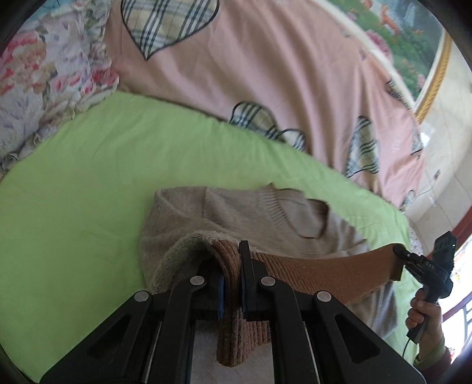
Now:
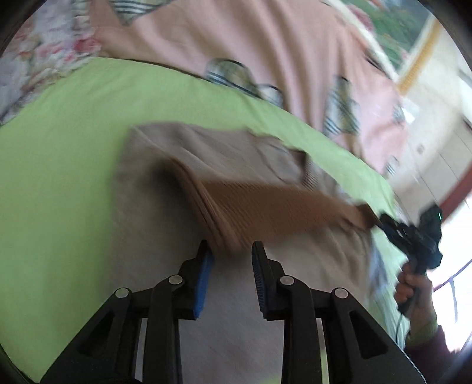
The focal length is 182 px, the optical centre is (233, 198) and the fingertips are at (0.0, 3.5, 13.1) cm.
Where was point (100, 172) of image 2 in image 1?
[126, 237]
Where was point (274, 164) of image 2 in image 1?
[295, 220]
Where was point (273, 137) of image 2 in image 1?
[295, 190]
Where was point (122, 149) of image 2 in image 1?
[147, 213]
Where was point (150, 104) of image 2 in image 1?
[173, 155]
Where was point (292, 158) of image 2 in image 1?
[313, 210]
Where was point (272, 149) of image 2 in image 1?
[294, 205]
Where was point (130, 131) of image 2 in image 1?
[154, 197]
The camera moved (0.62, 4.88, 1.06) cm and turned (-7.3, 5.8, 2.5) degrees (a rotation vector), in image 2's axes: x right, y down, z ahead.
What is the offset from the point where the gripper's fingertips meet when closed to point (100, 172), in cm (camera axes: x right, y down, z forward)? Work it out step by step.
Same point in image 1: (126, 237)
Lens distortion: too large to triangulate
Depth ~ 14.5 cm
Right of the camera ~ -13.2 cm
Down from the camera ~ -2.6 cm
Offset = (right, down, depth) - fingertips = (-13.2, -2.6, 14.5) - (0.0, 3.5, 13.1) = (-13.2, -6.1, 1.4) cm
Between the fingers? no
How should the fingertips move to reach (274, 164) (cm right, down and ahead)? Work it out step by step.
Same point in image 1: (295, 220)
Lens distortion: too large to triangulate
Depth ~ 28.0 cm
Right of the camera ~ 6.6 cm
Down from the camera ~ -5.4 cm
Offset = (right, down, depth) - fingertips = (6.6, -5.4, 28.0) - (0.0, 3.5, 13.1) = (6.6, -8.9, 14.9) cm
Between the fingers? no
